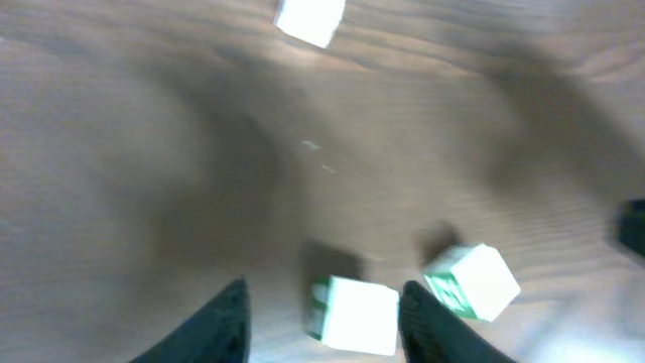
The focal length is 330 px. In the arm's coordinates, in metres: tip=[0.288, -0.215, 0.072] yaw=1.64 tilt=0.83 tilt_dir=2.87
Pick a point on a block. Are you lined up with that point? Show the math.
Block: pixel (469, 276)
Spot straight below the gripper: (266, 293)
Gap right in the picture ≈ 0.104 m
Gap up in the picture ≈ 0.009 m
Picture right, in the arm's axes = (cos(yaw), sin(yaw)) = (cos(1.64), sin(1.64)) = (-0.069, 0.998)
Picture up, in the arm's axes = (-sin(yaw), cos(yaw)) = (-0.998, -0.069)
Move = gap right · picture right + gap up · picture up = 0.104 · (-0.069, 0.998) + 0.009 · (-0.998, -0.069) = (-0.016, 0.103) m
New position = tip + move = (0.288, -0.215) + (-0.016, 0.103) = (0.272, -0.112) m
Distance to move = √((-0.016)² + 0.103²) = 0.104 m
Lined up (within 0.02 m)? 0.104 ≥ 0.02, so no
